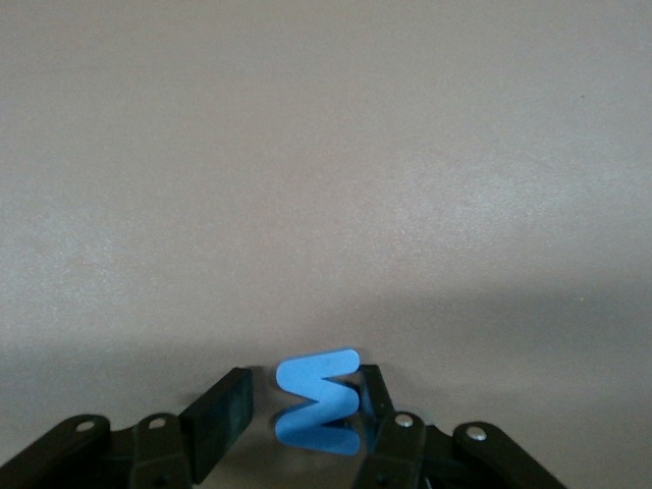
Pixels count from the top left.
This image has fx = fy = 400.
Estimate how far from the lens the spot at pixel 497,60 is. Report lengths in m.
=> Approximately 0.175 m.
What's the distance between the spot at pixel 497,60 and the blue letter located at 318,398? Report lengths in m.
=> Approximately 0.163 m.
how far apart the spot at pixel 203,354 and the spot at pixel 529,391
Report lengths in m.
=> Approximately 0.131 m.
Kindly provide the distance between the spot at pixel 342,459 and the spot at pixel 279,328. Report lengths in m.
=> Approximately 0.056 m.
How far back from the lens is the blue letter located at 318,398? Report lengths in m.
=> Approximately 0.142 m.
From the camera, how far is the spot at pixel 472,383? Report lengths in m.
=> Approximately 0.157 m.
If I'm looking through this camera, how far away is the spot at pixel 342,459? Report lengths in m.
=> Approximately 0.150 m.
